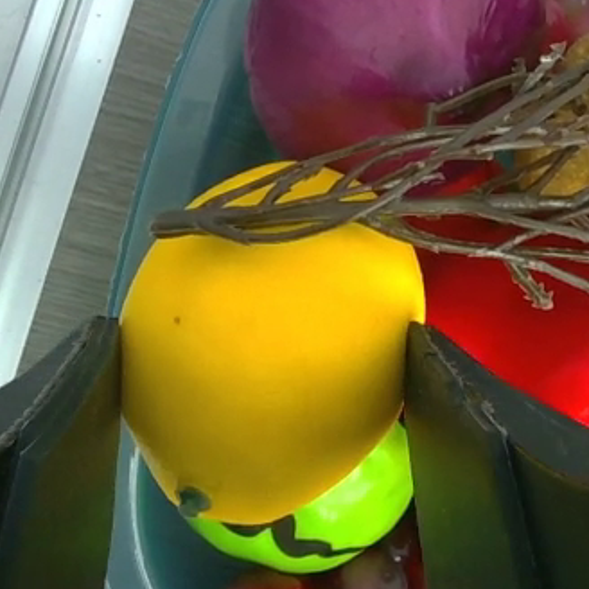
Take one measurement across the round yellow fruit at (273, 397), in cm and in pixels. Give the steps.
Physical size ~ 5.1 cm
Endpoints: (270, 245), (277, 518)
Apparent size = sqrt((277 - 270)**2 + (518 - 245)**2) = 273 px
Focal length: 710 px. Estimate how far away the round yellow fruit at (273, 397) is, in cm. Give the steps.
Depth = focal length * physical size / apparent size = 710 * 5.1 / 273 = 13.3 cm
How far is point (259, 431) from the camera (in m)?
0.124
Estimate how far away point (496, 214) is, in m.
0.142
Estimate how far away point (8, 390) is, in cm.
10.2
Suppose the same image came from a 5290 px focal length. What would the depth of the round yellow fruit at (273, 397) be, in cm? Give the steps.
Depth = focal length * physical size / apparent size = 5290 * 5.1 / 273 = 98.8 cm
